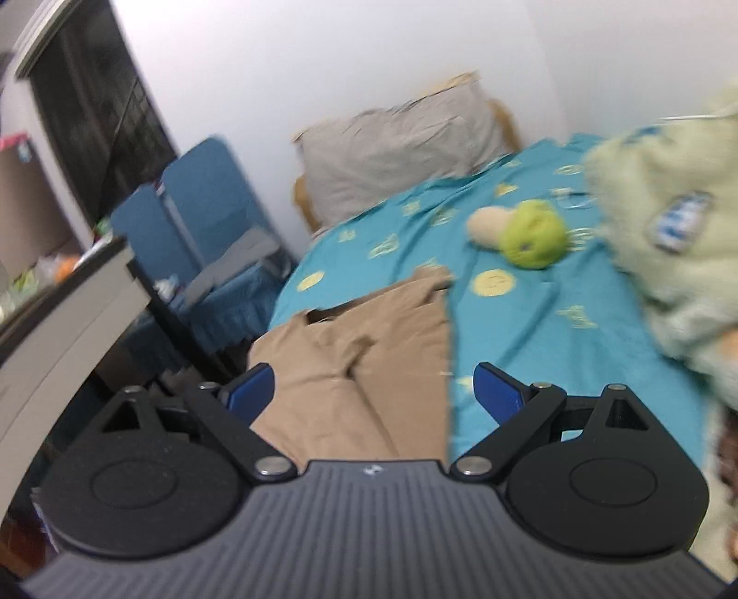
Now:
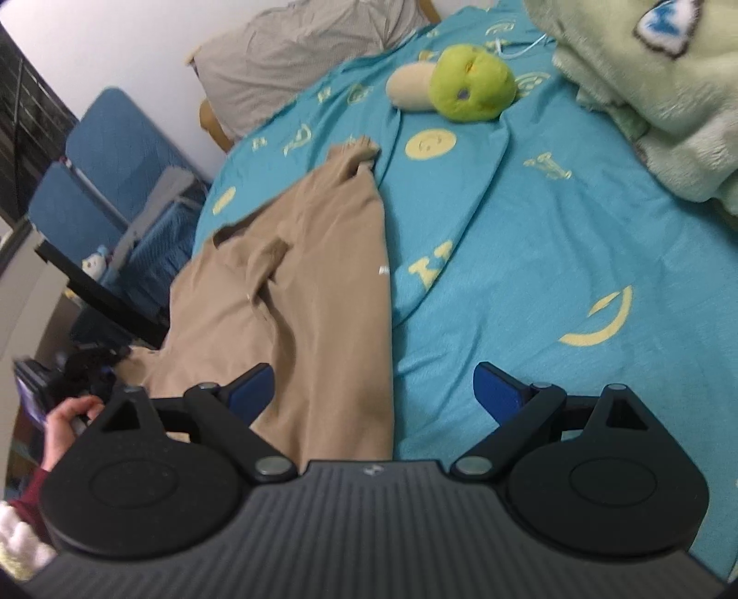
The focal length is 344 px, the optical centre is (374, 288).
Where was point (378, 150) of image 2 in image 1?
[455, 280]
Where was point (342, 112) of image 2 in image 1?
[426, 231]
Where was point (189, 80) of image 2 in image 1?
[290, 155]
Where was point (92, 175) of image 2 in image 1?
[181, 209]
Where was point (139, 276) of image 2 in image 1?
[208, 316]
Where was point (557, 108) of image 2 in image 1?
[595, 266]
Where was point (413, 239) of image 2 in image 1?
[470, 359]
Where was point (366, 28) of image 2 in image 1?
[455, 149]
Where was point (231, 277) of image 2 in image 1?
[317, 352]
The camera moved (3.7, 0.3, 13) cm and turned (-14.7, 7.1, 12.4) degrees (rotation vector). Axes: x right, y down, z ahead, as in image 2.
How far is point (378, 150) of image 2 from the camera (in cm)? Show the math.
In image 1: (455, 280)
Lens distortion: too large to triangulate
Depth ≈ 43.9 cm
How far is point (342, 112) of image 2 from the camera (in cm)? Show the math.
In image 1: (426, 231)
Lens distortion: too large to triangulate
Depth ≈ 62.4 cm
